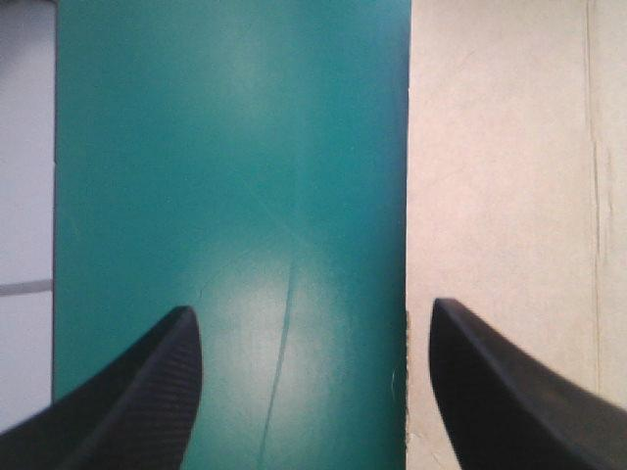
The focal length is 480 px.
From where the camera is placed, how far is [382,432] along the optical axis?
0.932 ft

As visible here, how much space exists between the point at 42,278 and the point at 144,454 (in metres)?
0.32

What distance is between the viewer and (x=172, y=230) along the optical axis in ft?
1.13

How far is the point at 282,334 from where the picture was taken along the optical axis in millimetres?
310

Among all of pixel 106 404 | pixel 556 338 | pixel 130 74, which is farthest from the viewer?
pixel 130 74

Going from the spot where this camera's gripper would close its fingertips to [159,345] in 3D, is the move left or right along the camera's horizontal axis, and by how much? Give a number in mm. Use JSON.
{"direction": "left", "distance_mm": 31}

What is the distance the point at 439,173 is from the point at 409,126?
0.04m

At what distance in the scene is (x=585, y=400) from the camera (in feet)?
0.24

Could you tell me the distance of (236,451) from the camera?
30.8 centimetres

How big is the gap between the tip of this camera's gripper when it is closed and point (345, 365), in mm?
187

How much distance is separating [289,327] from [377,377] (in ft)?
0.20

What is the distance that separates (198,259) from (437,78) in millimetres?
197

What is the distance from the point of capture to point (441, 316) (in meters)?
0.11

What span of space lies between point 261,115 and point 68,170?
0.531 feet

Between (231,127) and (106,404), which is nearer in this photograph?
(106,404)

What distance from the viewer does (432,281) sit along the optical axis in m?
0.29

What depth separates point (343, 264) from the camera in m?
0.30

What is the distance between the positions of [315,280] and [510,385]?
232 mm

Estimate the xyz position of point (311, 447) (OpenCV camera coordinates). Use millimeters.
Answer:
(1, 143, 295)

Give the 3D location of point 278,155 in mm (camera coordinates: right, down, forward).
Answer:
(-21, -38, 328)

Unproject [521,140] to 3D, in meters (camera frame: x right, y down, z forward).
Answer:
(0.123, -0.041, 0.284)

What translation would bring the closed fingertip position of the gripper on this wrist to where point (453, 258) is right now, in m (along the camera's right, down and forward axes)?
(0.083, -0.004, 0.165)

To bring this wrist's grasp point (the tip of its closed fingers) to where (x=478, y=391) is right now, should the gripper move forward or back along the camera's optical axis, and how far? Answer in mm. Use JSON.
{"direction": "back", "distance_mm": 30}

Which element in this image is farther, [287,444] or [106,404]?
[287,444]

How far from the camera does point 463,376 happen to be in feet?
0.32

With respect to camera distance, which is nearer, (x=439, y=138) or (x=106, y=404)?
(x=106, y=404)

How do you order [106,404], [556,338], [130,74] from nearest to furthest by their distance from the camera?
1. [106,404]
2. [556,338]
3. [130,74]
